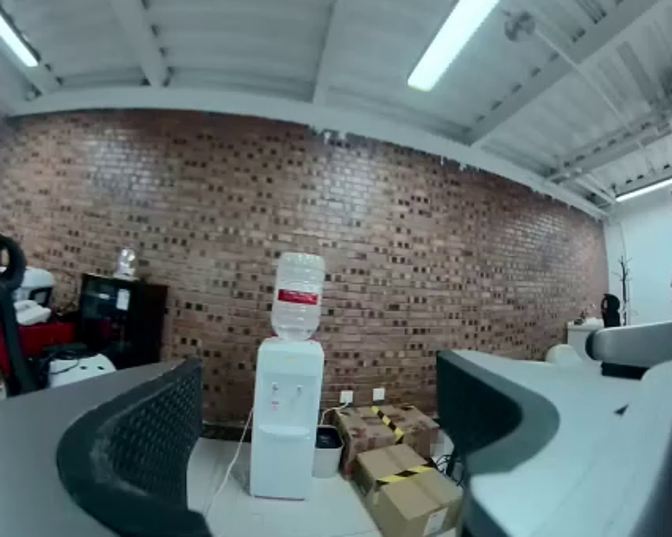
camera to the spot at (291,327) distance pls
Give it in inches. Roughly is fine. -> 44
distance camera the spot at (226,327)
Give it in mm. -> 1473
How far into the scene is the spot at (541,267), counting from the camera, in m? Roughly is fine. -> 2.33
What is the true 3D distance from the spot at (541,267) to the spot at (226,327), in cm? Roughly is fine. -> 325
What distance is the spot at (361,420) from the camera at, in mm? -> 1421
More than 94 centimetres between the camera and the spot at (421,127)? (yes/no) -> yes
